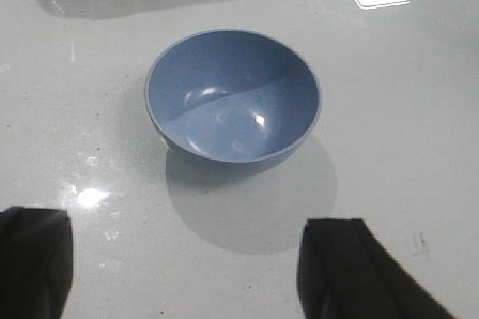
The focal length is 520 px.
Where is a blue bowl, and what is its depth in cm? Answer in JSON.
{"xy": [233, 99], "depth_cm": 45.8}
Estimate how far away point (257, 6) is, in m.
0.543
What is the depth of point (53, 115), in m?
0.455
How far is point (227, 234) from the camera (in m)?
0.387
